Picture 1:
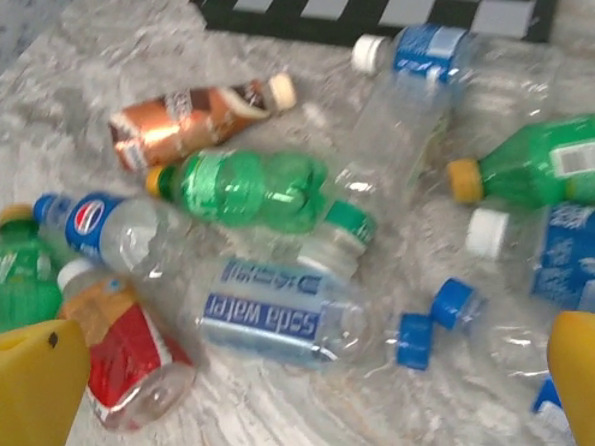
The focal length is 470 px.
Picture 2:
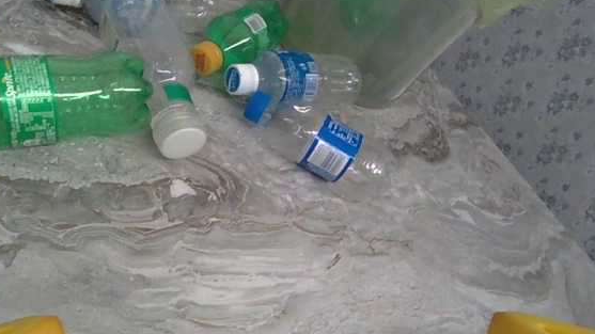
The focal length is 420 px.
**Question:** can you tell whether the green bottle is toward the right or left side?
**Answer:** Left

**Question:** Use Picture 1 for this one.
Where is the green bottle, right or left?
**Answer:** Left

